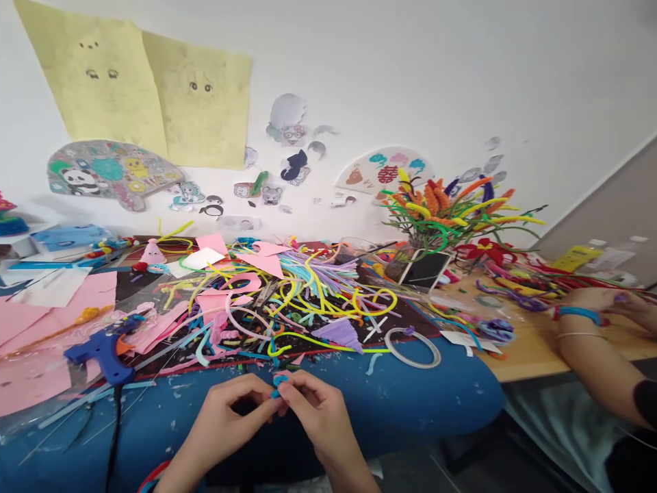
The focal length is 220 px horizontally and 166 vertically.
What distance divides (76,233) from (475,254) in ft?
3.776

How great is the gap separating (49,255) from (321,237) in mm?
790

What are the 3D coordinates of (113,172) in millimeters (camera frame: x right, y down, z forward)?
(-539, -256, 437)

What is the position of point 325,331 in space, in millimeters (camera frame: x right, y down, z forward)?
(-8, 203, 398)

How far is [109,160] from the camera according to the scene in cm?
42.1

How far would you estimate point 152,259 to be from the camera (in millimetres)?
443

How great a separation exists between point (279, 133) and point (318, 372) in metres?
0.685

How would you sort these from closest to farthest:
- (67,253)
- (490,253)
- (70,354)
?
(70,354) < (67,253) < (490,253)

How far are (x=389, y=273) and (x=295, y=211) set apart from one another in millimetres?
398

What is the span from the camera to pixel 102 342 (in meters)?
0.234

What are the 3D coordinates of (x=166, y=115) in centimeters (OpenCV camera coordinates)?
(-36.4, -39.9, 42.7)

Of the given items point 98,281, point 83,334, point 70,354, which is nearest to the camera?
point 70,354

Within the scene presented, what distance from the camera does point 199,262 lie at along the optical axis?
49.2cm

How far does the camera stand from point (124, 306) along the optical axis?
1.070 ft

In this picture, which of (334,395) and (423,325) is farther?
(423,325)

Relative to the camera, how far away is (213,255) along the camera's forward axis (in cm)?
53.7

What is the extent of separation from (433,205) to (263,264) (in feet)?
1.432

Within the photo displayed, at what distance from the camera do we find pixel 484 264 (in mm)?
958

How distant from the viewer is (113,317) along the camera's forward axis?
11.49 inches

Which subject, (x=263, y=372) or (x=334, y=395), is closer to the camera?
(x=334, y=395)

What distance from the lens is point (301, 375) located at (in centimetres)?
26.3

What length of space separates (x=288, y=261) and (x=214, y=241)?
0.227 meters

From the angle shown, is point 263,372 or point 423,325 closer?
point 263,372
